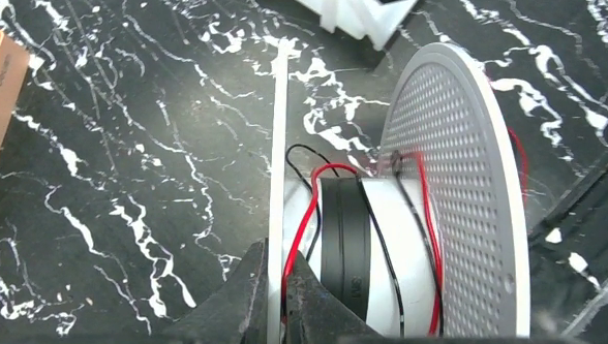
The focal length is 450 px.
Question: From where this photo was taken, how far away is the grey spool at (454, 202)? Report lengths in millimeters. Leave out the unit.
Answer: 156

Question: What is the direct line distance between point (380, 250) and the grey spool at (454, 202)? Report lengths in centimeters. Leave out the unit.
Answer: 3.4

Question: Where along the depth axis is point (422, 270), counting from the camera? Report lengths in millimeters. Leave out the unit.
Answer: 170

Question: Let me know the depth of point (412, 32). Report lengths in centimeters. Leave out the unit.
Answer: 43.4

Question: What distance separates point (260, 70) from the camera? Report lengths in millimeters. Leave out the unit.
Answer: 429

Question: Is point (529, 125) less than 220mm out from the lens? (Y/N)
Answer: N.

